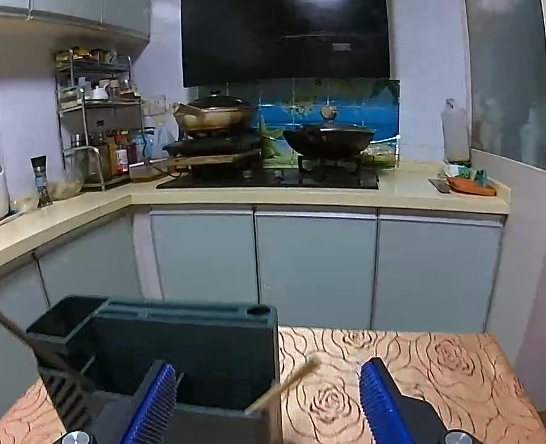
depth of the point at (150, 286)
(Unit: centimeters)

130.6 centimeters or so.

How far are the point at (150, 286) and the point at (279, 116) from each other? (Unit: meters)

Around 0.877 meters, point to point.

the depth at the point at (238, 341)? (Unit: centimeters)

I'd say 27.2 centimeters.

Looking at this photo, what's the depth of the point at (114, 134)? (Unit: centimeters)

Its depth is about 151.4 centimeters.

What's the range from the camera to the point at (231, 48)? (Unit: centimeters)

143.9 centimeters, roughly.

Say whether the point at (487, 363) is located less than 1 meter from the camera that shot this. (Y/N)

Y.

